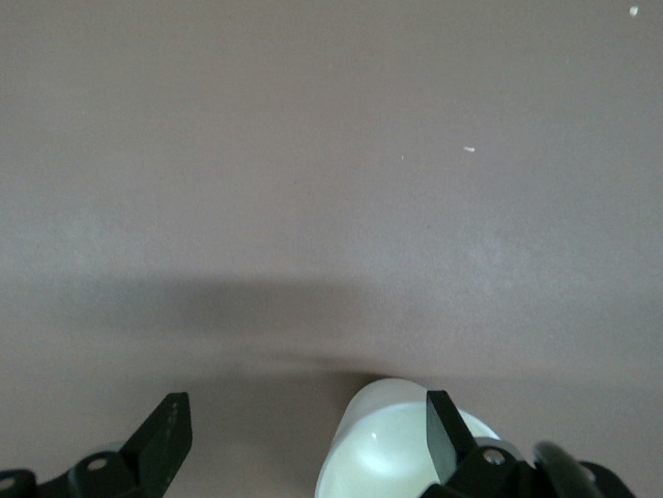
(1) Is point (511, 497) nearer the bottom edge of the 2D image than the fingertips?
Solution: yes
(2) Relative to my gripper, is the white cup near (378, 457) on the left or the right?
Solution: right
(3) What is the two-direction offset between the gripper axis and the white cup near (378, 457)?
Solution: right 1.4 in / down 2.3 in
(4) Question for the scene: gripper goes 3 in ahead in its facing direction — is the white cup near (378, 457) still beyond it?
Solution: no
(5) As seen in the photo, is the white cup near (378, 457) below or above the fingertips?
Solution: below
